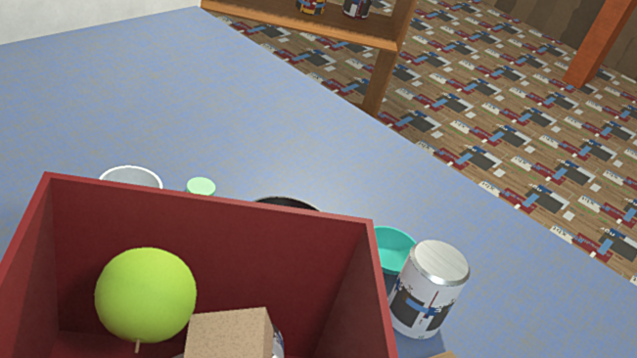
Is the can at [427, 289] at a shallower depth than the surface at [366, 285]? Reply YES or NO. NO.
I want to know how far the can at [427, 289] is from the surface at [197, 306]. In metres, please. 0.265 m.
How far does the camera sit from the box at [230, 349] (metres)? 0.460 m.
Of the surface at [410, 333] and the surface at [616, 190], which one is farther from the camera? The surface at [616, 190].
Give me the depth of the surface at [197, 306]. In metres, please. 0.626 m.
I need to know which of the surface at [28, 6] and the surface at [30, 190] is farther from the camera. The surface at [28, 6].
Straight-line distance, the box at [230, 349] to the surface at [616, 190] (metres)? 2.409 m.
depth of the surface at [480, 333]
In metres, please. 0.794 m.
